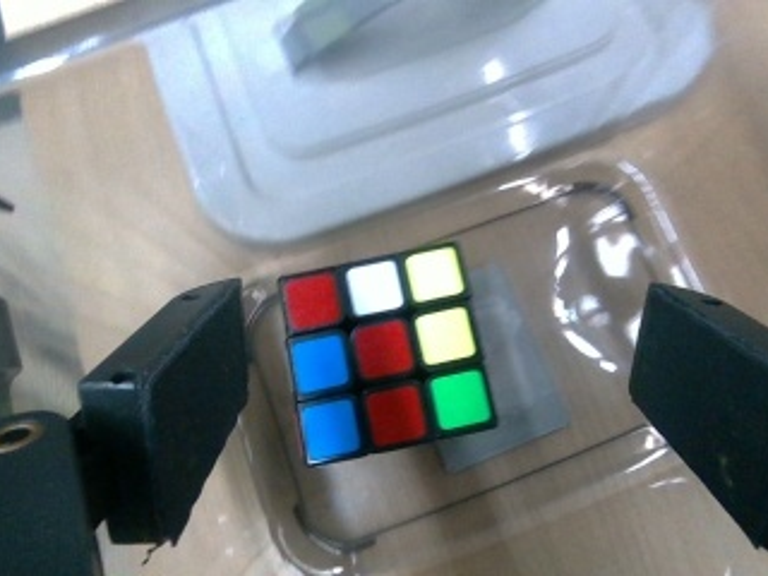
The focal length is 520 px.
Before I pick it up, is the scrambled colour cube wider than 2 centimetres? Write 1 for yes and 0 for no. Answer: 1
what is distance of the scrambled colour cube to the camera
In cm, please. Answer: 15.0 centimetres or so.
